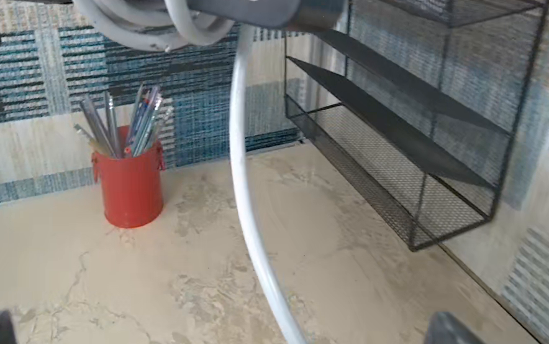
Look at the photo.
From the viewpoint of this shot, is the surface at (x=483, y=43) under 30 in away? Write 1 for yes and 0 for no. 1
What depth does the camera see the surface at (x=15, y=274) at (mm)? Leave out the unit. 549
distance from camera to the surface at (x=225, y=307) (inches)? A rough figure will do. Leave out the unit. 21
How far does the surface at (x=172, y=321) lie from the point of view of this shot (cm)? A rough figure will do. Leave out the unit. 52
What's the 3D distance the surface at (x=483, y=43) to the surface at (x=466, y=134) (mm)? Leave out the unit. 110
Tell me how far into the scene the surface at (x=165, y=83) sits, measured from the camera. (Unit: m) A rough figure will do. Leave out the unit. 0.74
